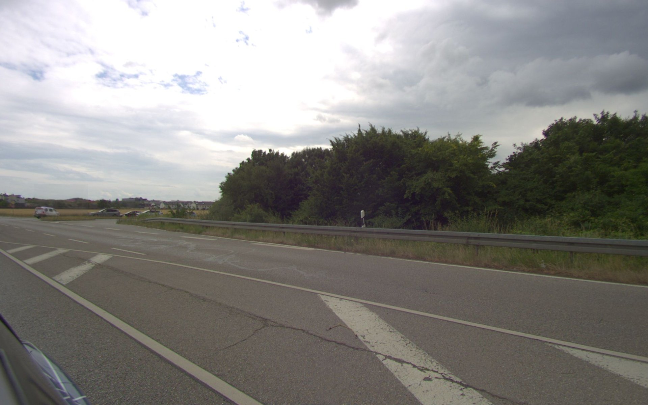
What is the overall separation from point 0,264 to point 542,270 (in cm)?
1364

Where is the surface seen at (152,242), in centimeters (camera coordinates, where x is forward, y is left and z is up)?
(1514, 748, -180)

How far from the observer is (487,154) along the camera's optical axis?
60.4 feet

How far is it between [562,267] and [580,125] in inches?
629

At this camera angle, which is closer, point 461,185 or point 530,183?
point 530,183

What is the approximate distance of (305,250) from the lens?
11.3 metres

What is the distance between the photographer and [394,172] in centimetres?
2003

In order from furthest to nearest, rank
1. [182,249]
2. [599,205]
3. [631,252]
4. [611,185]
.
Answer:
[611,185] → [599,205] → [182,249] → [631,252]

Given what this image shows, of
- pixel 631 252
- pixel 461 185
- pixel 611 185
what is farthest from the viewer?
pixel 461 185

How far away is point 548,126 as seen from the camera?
65.3 feet

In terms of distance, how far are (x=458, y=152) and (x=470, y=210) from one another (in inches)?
202

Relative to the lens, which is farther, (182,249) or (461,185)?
(461,185)

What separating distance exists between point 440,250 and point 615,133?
1541cm

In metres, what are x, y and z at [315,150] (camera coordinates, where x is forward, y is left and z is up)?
(42.28, 0.48, 6.18)

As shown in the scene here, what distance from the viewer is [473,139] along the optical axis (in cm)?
1740

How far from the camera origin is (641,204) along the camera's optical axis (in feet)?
43.7

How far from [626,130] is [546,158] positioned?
12.7 ft

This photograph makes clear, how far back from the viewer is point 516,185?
16.9 metres

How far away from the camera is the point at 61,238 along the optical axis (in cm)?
1794

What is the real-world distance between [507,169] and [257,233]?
1442 centimetres

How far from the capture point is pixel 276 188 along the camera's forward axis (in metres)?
31.0

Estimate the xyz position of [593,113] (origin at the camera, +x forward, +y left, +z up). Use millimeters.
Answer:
(17835, -14548, 4499)

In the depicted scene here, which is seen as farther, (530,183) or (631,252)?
(530,183)
